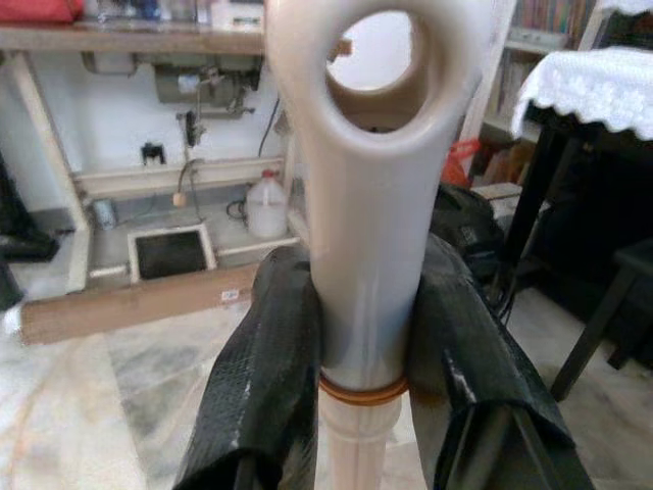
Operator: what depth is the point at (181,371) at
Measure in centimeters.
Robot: It's 105 cm away.
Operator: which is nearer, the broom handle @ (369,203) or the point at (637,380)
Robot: The broom handle @ (369,203) is nearer the lens.
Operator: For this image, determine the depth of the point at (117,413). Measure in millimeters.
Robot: 948 mm.
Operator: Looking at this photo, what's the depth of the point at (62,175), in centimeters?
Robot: The camera is 125 cm from the point at (62,175).
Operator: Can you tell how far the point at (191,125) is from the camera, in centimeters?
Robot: Its depth is about 107 cm.
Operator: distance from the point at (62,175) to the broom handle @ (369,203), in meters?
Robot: I get 1.46 m.
